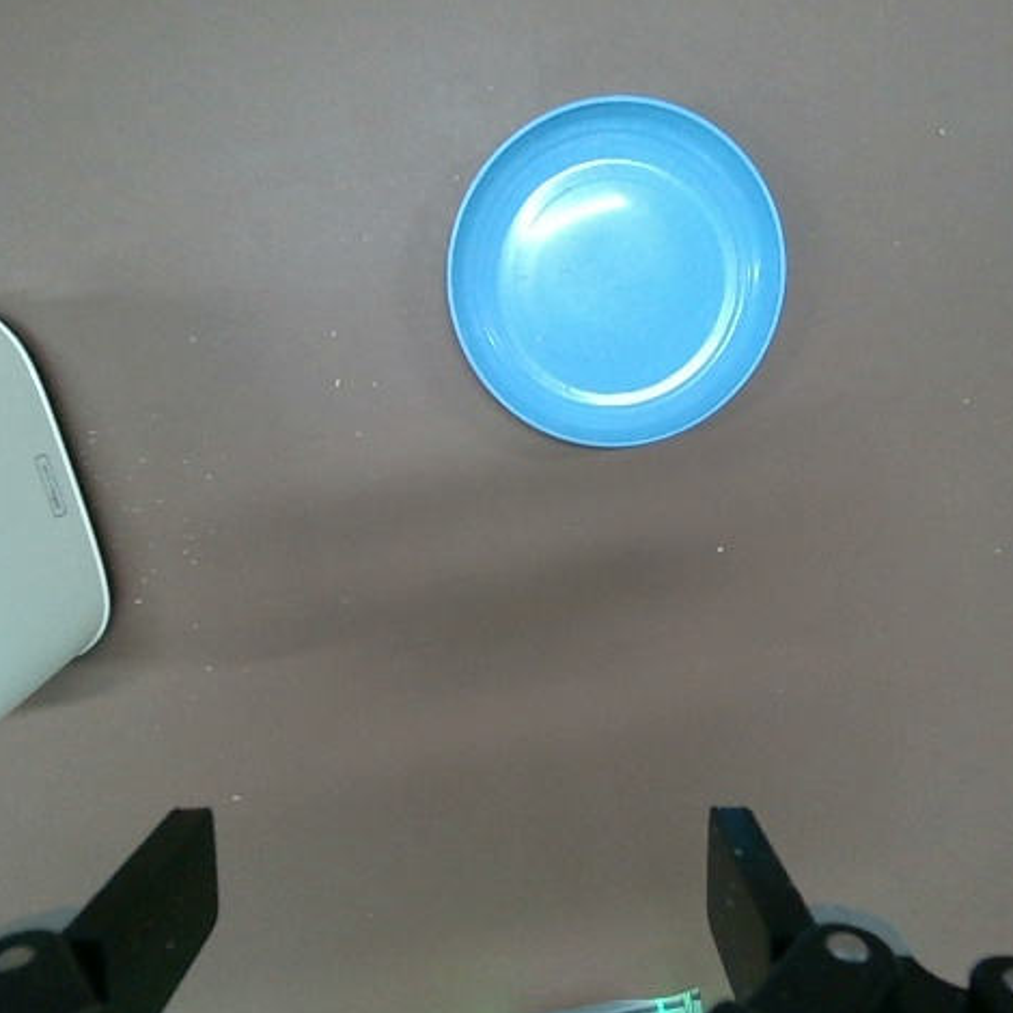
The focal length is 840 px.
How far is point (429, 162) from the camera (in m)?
0.487
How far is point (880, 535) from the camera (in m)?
0.556
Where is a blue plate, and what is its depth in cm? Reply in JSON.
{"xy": [619, 242], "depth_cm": 49.4}
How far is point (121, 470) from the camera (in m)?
0.524
